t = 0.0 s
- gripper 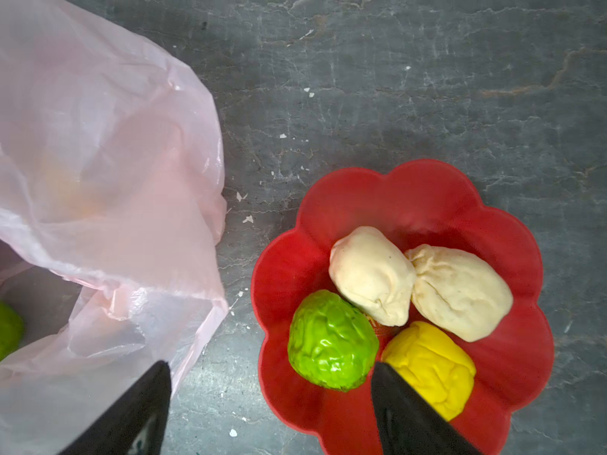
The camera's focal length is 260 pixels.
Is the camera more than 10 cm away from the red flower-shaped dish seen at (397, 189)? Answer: Yes
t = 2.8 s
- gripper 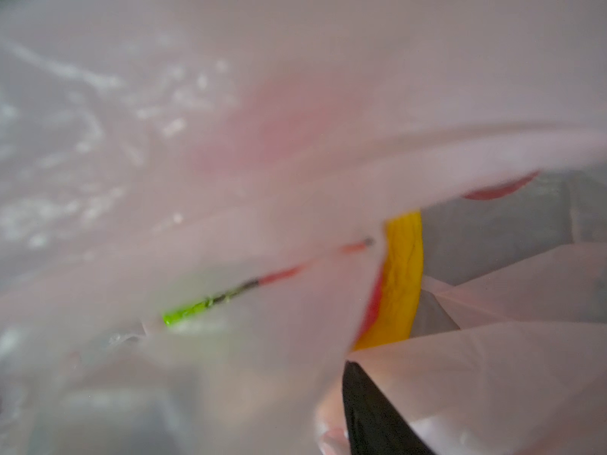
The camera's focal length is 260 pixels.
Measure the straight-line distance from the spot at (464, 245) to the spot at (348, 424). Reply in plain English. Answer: I'd say 15.2 cm.
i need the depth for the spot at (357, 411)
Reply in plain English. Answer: Estimated at 8.0 cm.
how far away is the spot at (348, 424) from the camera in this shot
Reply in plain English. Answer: That's 9.0 cm.
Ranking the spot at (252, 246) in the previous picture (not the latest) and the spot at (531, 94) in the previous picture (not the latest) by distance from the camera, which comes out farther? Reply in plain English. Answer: That would be the spot at (531, 94) in the previous picture (not the latest).
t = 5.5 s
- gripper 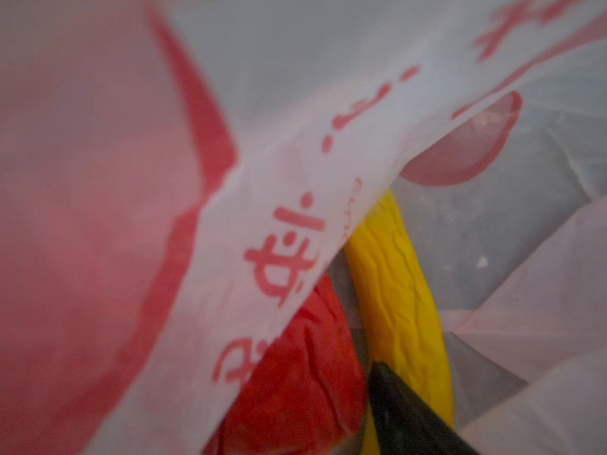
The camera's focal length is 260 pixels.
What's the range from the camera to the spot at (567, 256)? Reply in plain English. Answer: It's 13.7 cm away.
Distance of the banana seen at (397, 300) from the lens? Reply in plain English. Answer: The camera is 10.3 cm from the banana seen at (397, 300).
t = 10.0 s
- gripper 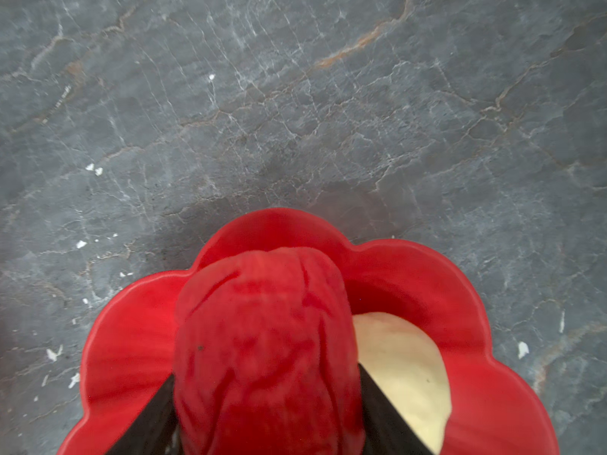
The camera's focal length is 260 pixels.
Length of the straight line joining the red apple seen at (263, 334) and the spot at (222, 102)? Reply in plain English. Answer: About 17.5 cm.
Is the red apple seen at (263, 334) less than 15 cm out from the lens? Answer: Yes
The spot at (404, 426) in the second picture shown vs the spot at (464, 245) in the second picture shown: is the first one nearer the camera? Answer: Yes
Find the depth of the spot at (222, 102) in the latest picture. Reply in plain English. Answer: Estimated at 18.7 cm.
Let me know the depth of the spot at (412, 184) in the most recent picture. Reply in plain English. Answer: Somewhere near 19.9 cm.
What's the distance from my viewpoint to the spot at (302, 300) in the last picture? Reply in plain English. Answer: Estimated at 7.2 cm.
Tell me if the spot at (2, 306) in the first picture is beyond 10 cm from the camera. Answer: Yes
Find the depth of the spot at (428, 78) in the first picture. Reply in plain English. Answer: About 29.4 cm.
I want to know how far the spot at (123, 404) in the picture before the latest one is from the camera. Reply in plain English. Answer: About 6.6 cm from the camera.
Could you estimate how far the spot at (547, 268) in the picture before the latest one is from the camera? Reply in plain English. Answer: That's 13.6 cm.
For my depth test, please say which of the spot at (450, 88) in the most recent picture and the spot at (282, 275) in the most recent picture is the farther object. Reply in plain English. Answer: The spot at (450, 88) in the most recent picture.
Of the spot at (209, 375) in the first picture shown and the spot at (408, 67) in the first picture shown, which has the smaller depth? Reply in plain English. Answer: Closer: the spot at (209, 375) in the first picture shown
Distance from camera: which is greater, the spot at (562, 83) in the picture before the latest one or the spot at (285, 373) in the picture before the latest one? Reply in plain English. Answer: The spot at (562, 83) in the picture before the latest one is more distant.
